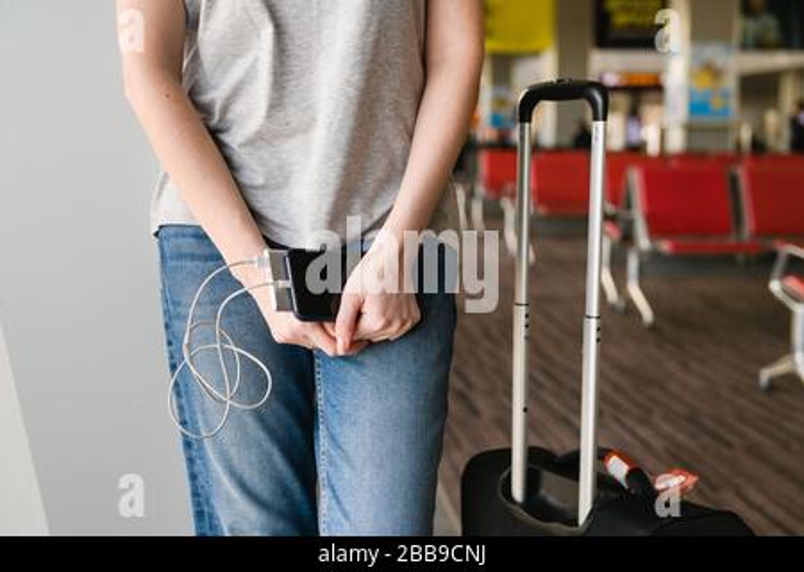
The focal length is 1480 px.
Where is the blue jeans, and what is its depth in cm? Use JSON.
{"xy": [309, 419], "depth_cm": 162.4}
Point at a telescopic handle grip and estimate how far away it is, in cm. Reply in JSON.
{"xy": [565, 95], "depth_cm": 180.7}
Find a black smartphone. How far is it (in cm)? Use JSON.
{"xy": [324, 283], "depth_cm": 150.8}
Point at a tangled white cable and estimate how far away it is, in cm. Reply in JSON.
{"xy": [220, 349], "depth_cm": 154.5}
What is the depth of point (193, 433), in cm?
161.3
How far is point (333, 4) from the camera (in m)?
1.497
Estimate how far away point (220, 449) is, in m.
1.593
